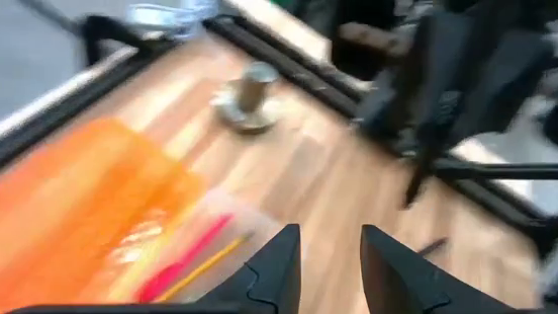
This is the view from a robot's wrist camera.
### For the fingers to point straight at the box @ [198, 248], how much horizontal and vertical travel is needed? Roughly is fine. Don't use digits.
Thirteen centimetres to the left, then thirteen centimetres down.

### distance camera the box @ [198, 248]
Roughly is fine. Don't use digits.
Thirty-six centimetres.

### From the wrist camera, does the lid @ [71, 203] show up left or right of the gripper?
Left.

